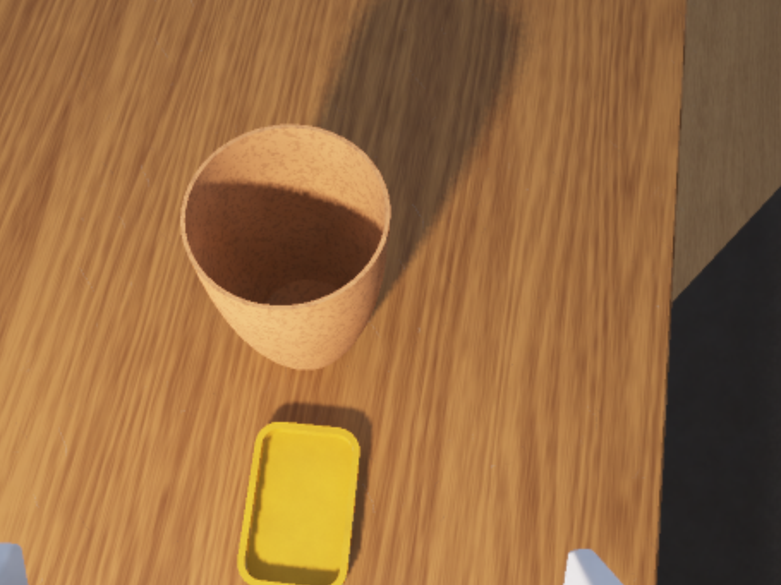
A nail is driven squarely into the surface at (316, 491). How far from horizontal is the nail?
90°.
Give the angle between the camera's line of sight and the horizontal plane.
66°.
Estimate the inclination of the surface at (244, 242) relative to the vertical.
8°.
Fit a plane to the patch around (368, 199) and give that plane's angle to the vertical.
2°.
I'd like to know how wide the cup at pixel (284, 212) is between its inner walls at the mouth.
3.7 inches.
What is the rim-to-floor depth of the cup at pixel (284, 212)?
5.3 inches.
